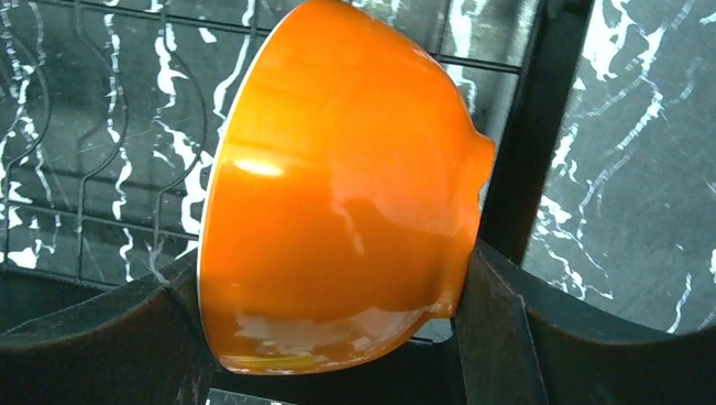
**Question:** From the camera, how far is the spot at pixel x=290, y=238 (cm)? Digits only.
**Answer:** 10.1

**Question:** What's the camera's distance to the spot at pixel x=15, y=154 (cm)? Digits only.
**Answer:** 23.4

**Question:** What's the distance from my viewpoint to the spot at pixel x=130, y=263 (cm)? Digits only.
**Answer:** 24.9

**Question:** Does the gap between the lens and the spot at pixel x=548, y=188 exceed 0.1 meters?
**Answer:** yes

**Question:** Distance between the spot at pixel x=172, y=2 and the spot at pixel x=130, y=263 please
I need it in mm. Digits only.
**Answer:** 131

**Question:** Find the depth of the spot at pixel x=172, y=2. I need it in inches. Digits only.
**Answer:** 7.9

